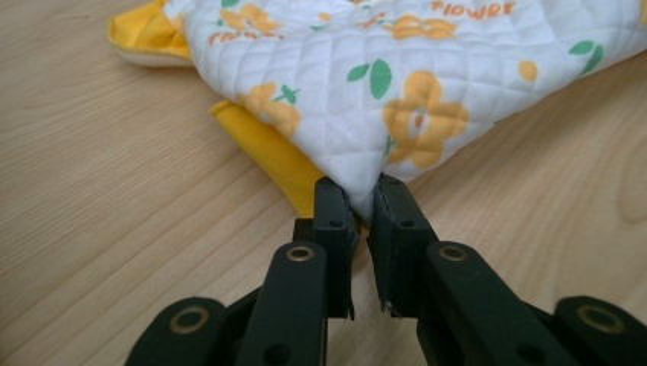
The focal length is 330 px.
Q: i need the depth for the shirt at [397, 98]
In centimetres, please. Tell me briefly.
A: 9.4 centimetres from the camera.
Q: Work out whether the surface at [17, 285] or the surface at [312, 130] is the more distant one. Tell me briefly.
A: The surface at [17, 285], by depth.
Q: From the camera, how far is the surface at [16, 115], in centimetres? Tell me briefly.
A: Roughly 16.4 centimetres from the viewpoint.
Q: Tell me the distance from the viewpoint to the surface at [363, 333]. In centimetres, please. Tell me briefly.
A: Estimated at 10.7 centimetres.
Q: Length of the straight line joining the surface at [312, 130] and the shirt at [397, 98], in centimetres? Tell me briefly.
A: My estimate is 2.6 centimetres.
